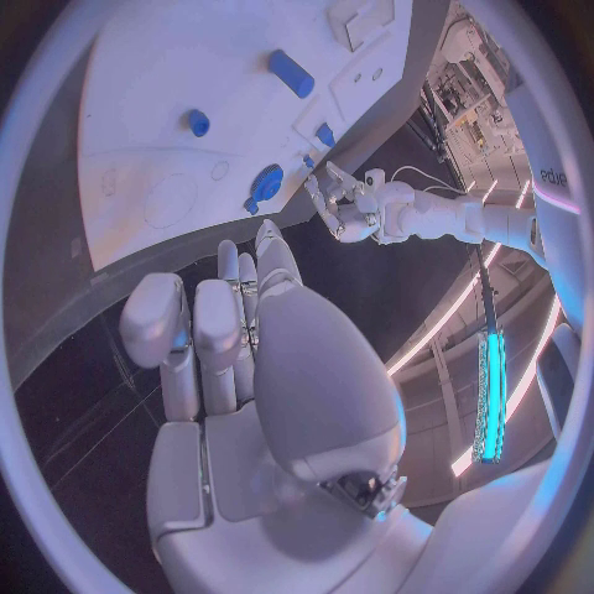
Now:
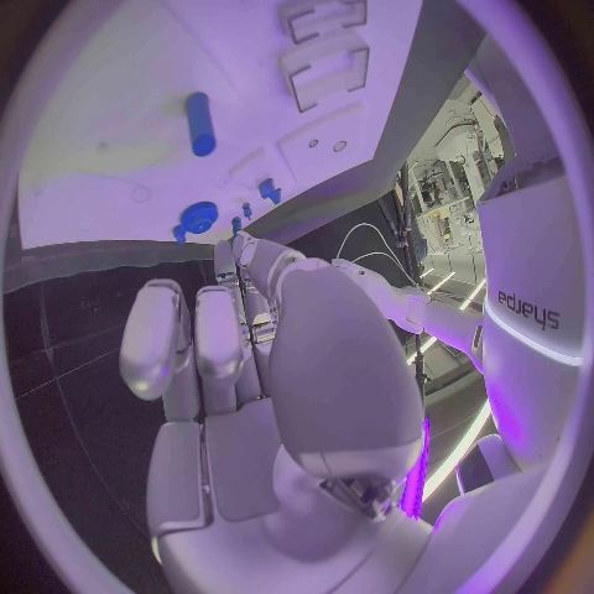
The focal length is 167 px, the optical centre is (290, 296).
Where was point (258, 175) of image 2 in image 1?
[315, 122]
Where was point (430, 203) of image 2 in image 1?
[453, 111]
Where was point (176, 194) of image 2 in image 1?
[247, 162]
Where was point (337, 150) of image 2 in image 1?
[375, 78]
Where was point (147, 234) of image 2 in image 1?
[220, 216]
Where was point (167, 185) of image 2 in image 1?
[240, 153]
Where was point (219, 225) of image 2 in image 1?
[281, 189]
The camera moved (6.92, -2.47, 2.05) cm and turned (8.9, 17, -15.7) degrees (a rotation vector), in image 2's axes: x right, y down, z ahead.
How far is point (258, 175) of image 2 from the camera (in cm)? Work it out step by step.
In image 1: (315, 122)
Lens distortion: too large to triangulate
Depth by eye ≈ 21.0 cm
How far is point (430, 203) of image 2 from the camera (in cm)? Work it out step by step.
In image 1: (453, 111)
Lens distortion: too large to triangulate
Depth by eye ≈ 217.6 cm
